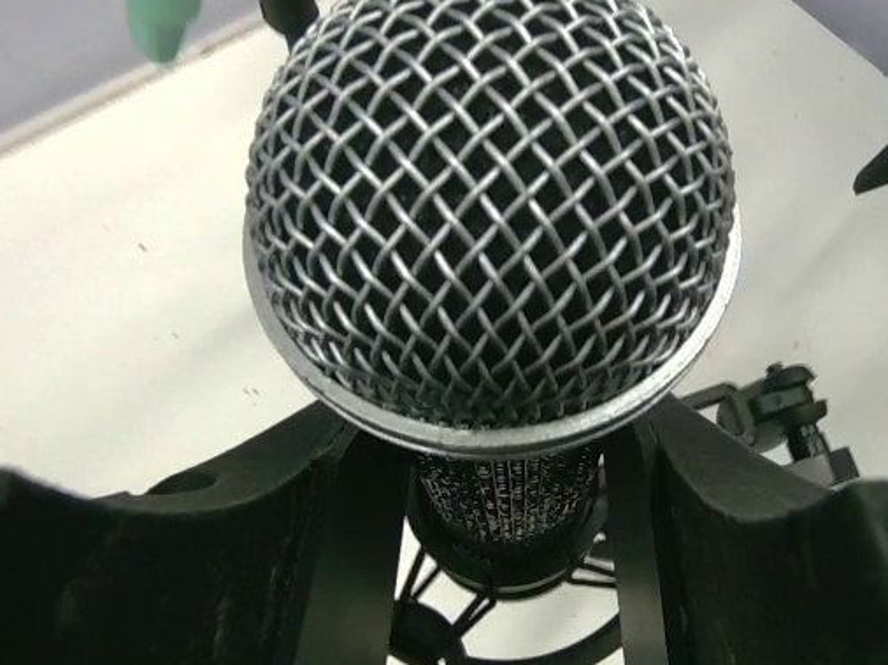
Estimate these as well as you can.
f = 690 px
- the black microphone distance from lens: 6.7 cm
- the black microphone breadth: 5.8 cm
